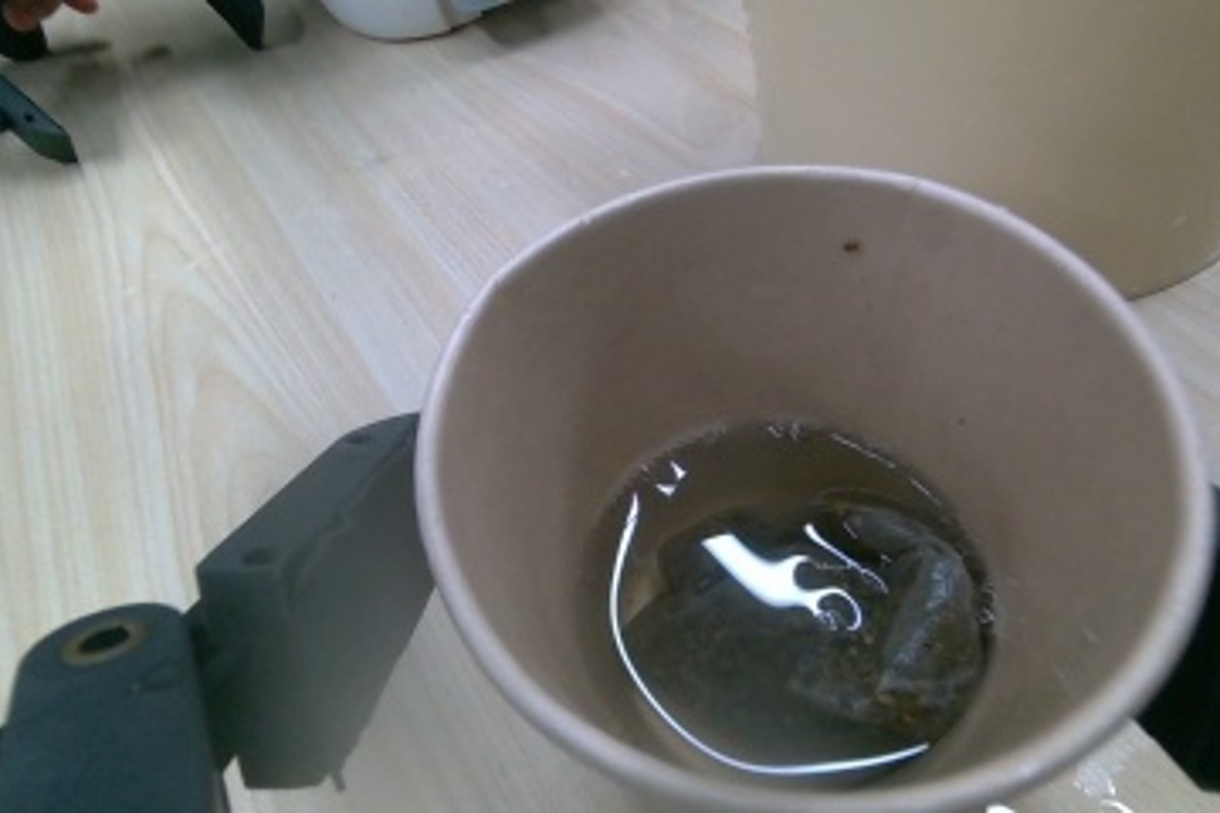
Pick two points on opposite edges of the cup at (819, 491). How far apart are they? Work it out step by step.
Actual size ≈ 5.9 cm
Edge pixels: (418, 491), (1208, 491)
Size in pixels = 1208 - 418 = 790 px
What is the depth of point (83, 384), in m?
0.21
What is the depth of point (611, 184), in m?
0.23
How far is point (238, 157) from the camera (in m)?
0.27
